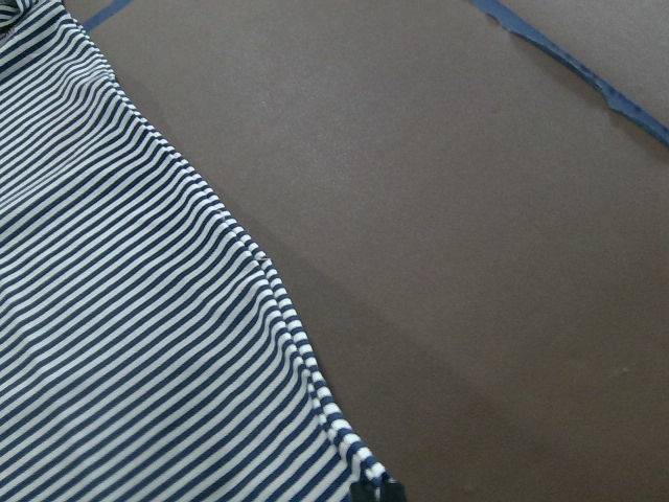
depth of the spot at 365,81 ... 25.8 centimeters
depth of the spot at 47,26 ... 30.7 centimeters
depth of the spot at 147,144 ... 26.2 centimeters
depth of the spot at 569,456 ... 18.3 centimeters
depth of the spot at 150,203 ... 25.2 centimeters
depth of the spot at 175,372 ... 21.7 centimeters
